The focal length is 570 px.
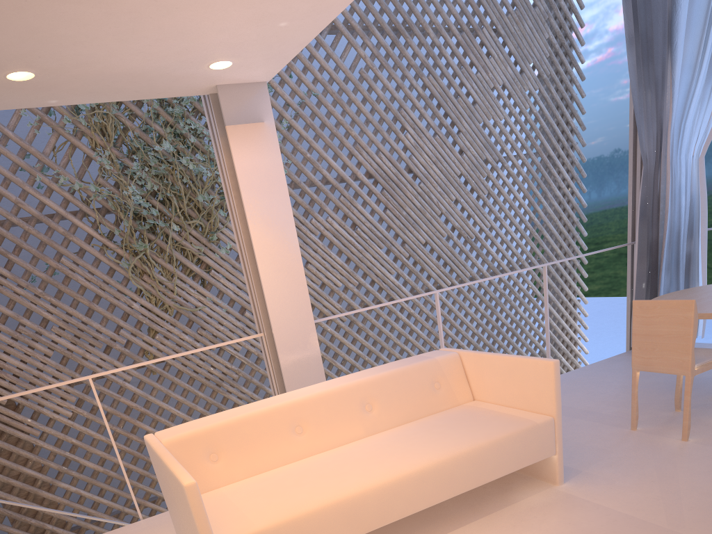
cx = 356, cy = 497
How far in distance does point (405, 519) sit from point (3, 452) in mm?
2398

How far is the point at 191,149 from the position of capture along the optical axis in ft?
10.0

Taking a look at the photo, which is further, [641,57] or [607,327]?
[607,327]

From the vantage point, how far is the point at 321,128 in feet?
11.3

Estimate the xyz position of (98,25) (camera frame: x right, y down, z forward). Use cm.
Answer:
(-49, -90, 109)

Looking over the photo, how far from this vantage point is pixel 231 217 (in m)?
1.82

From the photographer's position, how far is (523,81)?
13.5 ft

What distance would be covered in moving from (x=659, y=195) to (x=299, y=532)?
235cm

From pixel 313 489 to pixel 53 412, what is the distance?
2.23m

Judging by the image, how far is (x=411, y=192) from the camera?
12.5 feet

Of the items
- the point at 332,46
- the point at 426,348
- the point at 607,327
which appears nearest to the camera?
the point at 332,46

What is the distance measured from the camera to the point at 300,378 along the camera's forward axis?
1.93m

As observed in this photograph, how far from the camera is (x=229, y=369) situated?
347 cm

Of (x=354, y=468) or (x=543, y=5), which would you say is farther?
(x=543, y=5)

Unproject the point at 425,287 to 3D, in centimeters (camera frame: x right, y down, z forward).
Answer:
(50, -152, 414)

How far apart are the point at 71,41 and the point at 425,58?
3.30 metres

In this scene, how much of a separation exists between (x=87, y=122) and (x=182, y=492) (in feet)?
8.60

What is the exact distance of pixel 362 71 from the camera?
135 inches

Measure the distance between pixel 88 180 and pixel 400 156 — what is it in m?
2.16

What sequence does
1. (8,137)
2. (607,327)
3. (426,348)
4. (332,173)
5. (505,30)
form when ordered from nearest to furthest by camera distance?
(8,137)
(505,30)
(332,173)
(426,348)
(607,327)

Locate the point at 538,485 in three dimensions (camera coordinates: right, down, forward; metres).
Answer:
(0.51, -0.03, 1.61)

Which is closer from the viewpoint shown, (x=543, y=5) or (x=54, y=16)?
(x=54, y=16)

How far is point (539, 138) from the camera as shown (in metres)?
4.35
